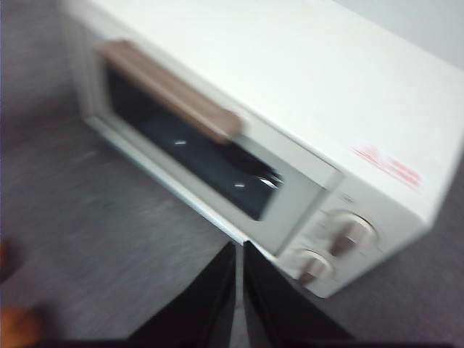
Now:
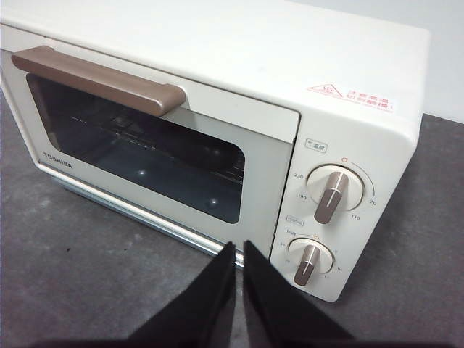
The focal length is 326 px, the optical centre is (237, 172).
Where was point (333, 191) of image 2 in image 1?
[350, 241]
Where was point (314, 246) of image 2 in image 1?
[320, 261]
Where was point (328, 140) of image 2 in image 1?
[357, 199]
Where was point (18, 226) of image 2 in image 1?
[65, 173]
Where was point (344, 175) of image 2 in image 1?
[362, 228]
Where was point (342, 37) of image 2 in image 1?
[395, 81]
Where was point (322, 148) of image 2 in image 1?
[350, 201]
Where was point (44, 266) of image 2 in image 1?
[87, 215]
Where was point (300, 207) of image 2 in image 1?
[317, 232]
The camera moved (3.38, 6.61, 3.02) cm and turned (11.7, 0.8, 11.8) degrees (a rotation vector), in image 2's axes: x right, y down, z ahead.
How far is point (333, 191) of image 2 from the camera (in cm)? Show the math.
Match in image 1: (350, 241)
Lens distortion: small
Corrected for the turn = (350, 241) rotated by (-11.7, -0.8, -11.8) degrees = (371, 287)
Disparity in y = 287 − 191 = 96 px
Pixels from centre = 287 − 172 = 115 px
Depth = (focal length × move down − pixels from centre × move ahead) ÷ disparity = (326 × 6.61 − 115 × 3.02) ÷ 96 = (2154.86 − 347.3) ÷ 96 = 1807.56 ÷ 96 = 18.8 cm
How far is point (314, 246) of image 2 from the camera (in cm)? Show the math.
Match in image 1: (320, 261)
Lens distortion: small
Corrected for the turn = (320, 261) rotated by (-11.7, -0.8, -11.8) degrees = (346, 316)
Disparity in y = 316 − 246 = 70 px
Pixels from centre = 316 − 172 = 144 px
Depth = (focal length × move down − pixels from centre × move ahead) ÷ disparity = (326 × 6.61 − 144 × 3.02) ÷ 70 = (2154.86 − 434.88) ÷ 70 = 1719.98 ÷ 70 = 24.6 cm
